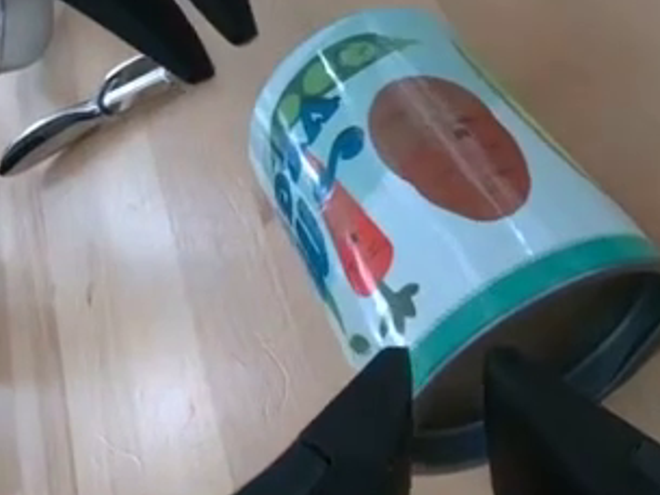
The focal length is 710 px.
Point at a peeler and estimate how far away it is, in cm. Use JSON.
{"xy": [137, 74], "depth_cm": 30.8}
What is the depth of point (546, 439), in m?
0.075
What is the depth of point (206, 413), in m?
0.245
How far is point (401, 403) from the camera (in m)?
0.080
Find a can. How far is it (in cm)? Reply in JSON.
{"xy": [472, 253], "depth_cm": 11.3}
